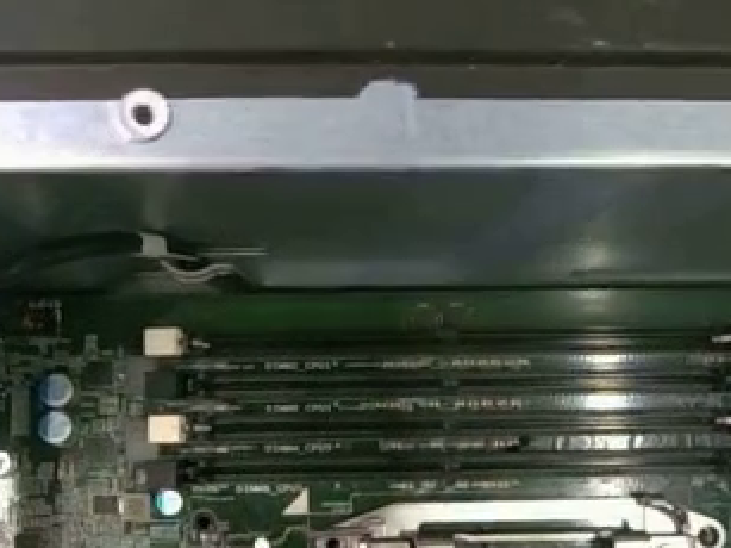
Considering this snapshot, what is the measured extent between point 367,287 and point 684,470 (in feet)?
0.302

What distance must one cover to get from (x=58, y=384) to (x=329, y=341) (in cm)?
6.7

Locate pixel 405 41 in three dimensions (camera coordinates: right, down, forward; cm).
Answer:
(0.3, -2.1, 9.1)

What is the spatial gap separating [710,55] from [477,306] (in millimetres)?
148

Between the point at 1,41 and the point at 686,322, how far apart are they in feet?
0.662

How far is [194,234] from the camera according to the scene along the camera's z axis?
0.185m

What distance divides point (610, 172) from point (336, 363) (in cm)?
14.6

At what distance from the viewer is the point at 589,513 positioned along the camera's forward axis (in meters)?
0.237

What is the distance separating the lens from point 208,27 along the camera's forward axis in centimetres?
8.8

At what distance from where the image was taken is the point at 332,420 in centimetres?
23.2

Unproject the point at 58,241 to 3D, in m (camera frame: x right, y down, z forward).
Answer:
(-0.058, -0.006, 0.174)

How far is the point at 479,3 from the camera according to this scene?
92 millimetres

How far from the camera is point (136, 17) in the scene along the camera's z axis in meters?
0.087

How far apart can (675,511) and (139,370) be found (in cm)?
13.7

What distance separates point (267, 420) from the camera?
0.753ft

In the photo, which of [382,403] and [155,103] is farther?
[382,403]

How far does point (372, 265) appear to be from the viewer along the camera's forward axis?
21.6cm

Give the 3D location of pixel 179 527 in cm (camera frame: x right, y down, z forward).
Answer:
(-4.5, 6.2, 22.4)

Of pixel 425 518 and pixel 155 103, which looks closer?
pixel 155 103

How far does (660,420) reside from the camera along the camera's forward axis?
0.244m

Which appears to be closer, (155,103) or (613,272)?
(155,103)
